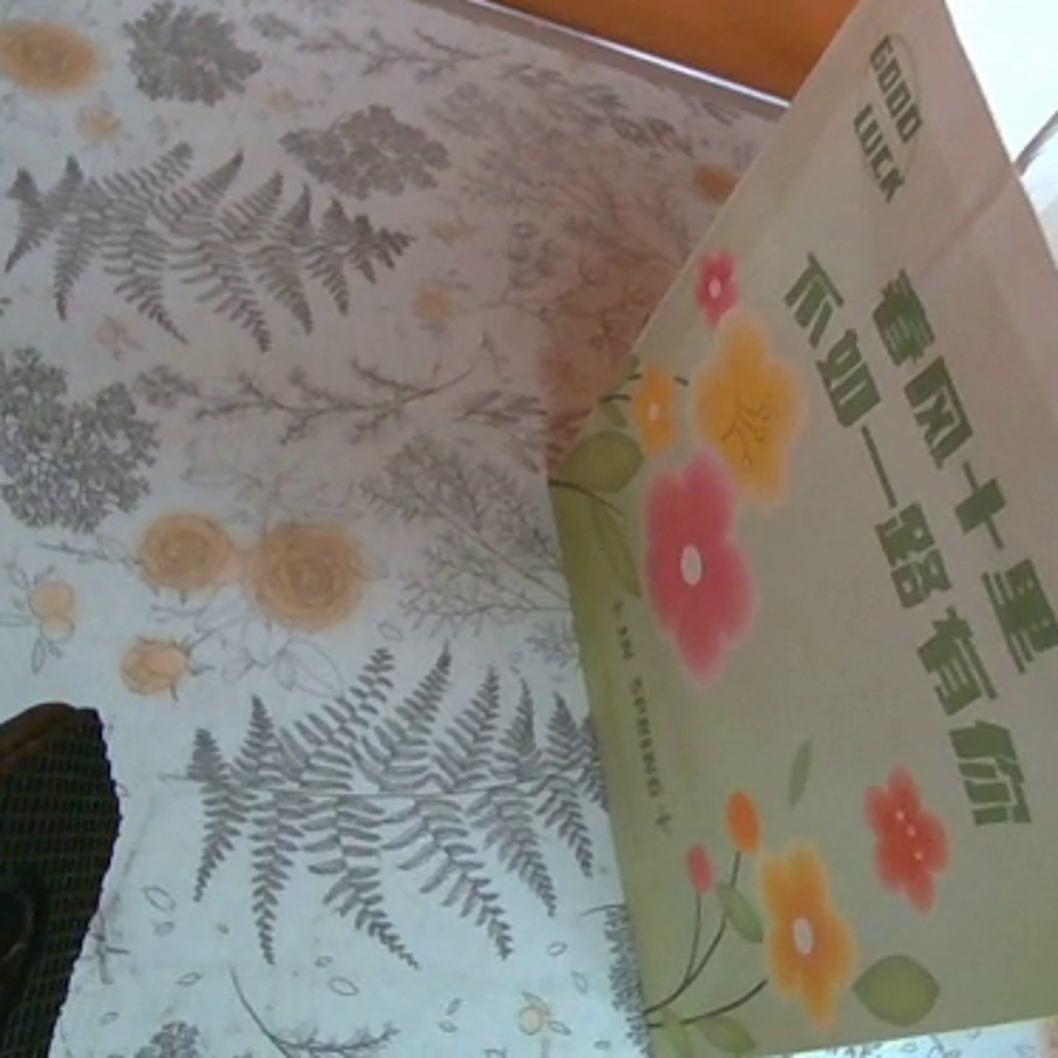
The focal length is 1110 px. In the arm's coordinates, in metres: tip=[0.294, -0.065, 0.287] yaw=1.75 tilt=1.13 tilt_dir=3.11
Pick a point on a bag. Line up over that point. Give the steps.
Bag: at (977, 463)
Going straight down, the gripper lands at: (228, 1037)
Gap right in the image ≈ 0.098 m
Gap up in the image ≈ 0.083 m
Image right, in the arm's axes = (cos(yaw), sin(yaw)) = (cos(1.75), sin(1.75)) = (-0.178, 0.984)
Image up, in the arm's axes = (-sin(yaw), cos(yaw)) = (-0.984, -0.178)
Move = gap right × image right + gap up × image up = 0.098 × (-0.178, 0.984) + 0.083 × (-0.984, -0.178) = (-0.099, 0.082) m
New position = tip + move = (0.294, -0.065) + (-0.099, 0.082) = (0.195, 0.017) m
Distance to move = √((-0.099)² + 0.082²) = 0.129 m
Lined up before moving (within 0.02 m)? 0.129 ≥ 0.02, so no
